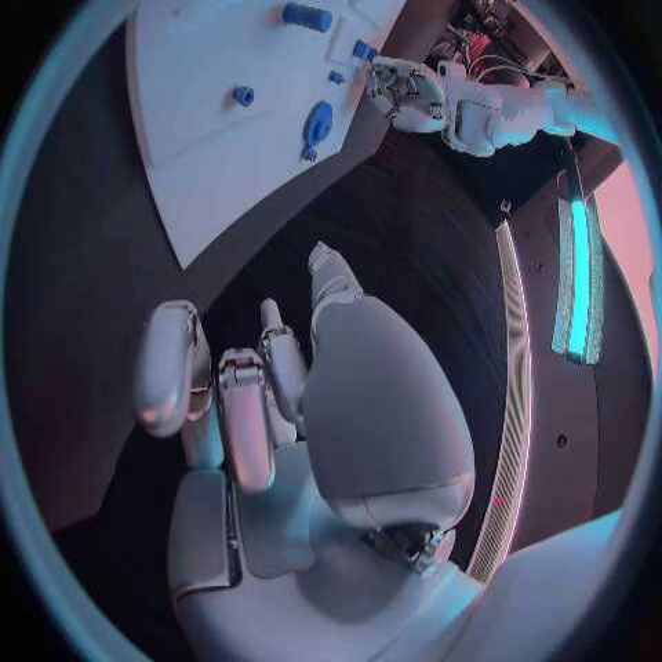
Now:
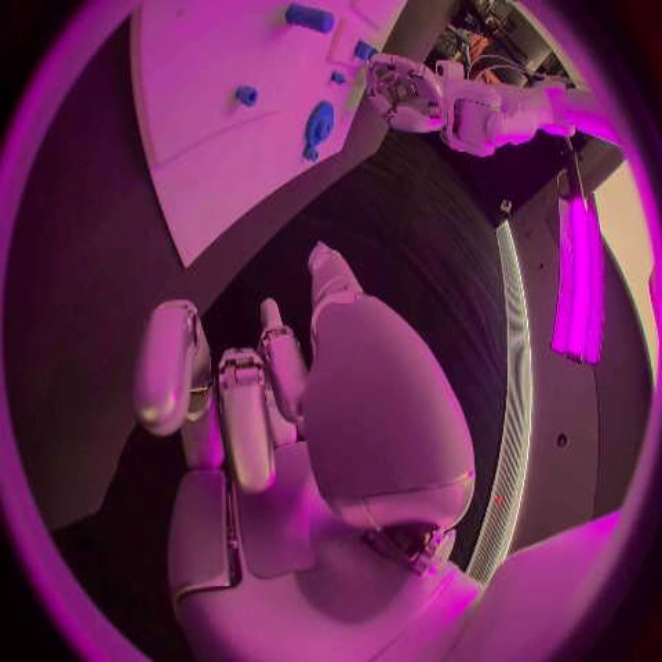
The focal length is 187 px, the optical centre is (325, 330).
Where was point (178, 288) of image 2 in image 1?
[177, 290]
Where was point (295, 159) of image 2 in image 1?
[294, 159]
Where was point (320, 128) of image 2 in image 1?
[319, 129]
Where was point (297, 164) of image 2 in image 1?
[295, 165]
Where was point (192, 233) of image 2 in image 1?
[190, 235]
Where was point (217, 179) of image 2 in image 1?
[215, 180]
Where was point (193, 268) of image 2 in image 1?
[191, 269]
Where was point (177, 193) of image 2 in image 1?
[174, 194]
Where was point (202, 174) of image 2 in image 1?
[199, 175]
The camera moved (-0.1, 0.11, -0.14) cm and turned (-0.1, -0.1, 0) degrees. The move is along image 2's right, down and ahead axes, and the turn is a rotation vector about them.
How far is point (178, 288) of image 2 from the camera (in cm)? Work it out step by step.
Match in image 1: (177, 290)
Lens distortion: too large to triangulate
Depth by eye ≈ 19.1 cm
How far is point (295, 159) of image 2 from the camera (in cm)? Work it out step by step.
Match in image 1: (294, 159)
Lens distortion: too large to triangulate
Depth by eye ≈ 24.7 cm
